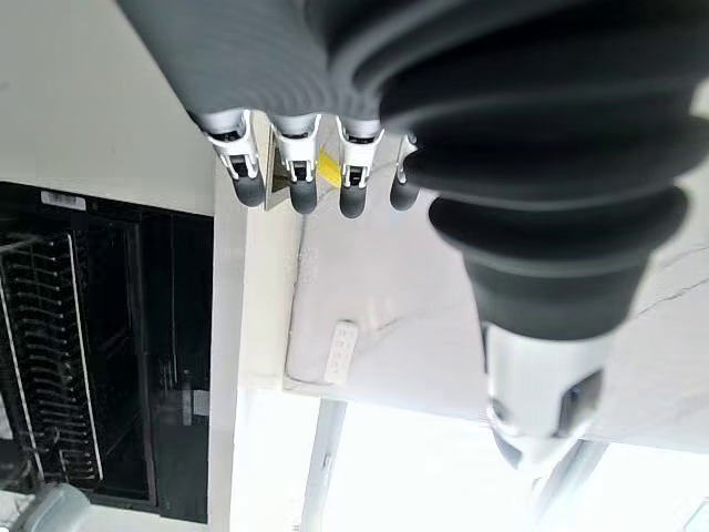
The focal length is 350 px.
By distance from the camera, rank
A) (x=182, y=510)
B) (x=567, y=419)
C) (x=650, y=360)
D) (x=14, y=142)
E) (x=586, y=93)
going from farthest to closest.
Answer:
(x=650, y=360), (x=182, y=510), (x=14, y=142), (x=567, y=419), (x=586, y=93)

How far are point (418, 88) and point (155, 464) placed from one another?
0.669 meters

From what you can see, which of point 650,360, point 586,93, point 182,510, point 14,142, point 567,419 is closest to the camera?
point 586,93

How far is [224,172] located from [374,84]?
34.8 cm

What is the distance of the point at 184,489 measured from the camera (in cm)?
55.3

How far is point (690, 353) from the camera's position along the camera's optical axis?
0.958 metres

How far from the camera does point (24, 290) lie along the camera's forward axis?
17.43 inches

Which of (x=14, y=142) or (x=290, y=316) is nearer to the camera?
(x=14, y=142)

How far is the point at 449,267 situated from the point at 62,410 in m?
0.856

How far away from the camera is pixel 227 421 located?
47.3 centimetres

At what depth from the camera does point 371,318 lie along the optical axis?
100.4 cm

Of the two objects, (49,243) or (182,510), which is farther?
(182,510)

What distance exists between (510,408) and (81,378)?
0.617 metres

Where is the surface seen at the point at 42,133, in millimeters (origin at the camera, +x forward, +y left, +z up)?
(385, 363, 173)

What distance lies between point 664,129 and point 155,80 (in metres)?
0.462

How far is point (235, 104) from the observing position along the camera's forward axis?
7.4 centimetres

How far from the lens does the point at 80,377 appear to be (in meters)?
0.495

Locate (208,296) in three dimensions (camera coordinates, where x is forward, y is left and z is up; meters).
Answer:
(0.443, 0.198, -0.014)

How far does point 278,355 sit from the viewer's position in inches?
33.08

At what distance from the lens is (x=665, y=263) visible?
2.887 feet

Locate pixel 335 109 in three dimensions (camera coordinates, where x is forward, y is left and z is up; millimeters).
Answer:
(68, 5, 35)

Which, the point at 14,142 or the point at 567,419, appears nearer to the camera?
the point at 567,419

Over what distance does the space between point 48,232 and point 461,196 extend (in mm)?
546
